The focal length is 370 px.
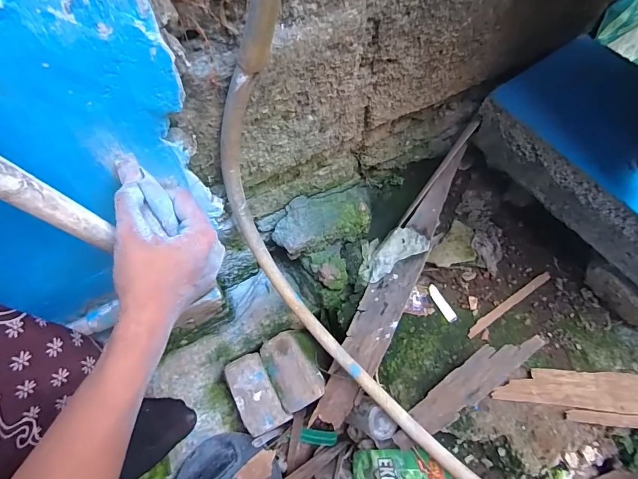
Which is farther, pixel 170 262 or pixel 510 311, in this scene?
pixel 510 311

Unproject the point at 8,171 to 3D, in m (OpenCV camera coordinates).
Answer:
(-0.187, -0.041, 0.226)

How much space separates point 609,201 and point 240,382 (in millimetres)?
521

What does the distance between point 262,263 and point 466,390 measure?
0.31 meters

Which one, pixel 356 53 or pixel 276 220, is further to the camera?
pixel 276 220

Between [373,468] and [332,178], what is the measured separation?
0.42 m

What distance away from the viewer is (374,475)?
53.2 cm

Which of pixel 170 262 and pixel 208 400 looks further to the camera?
pixel 208 400

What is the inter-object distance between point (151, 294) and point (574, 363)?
52.8 centimetres

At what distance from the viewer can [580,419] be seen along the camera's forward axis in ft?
1.51

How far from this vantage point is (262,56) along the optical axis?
0.30m

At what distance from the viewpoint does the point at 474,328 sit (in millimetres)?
532

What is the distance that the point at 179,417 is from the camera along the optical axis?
1.684 feet

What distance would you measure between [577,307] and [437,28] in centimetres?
42.0

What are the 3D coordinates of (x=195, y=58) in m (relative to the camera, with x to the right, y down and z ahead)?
(-0.103, -0.151, 0.313)

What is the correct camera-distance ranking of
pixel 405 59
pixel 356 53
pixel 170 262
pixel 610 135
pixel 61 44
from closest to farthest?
pixel 61 44
pixel 170 262
pixel 356 53
pixel 405 59
pixel 610 135

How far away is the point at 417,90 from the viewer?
474mm

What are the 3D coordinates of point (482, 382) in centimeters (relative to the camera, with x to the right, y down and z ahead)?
(20.9, 18.2, 47.8)

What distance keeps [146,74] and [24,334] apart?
237mm

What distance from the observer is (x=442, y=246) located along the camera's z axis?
1.883ft

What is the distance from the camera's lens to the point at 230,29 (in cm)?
31.2

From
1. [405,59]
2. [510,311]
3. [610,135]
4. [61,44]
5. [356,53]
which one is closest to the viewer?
[61,44]

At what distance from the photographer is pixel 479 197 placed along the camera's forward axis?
60.6 cm
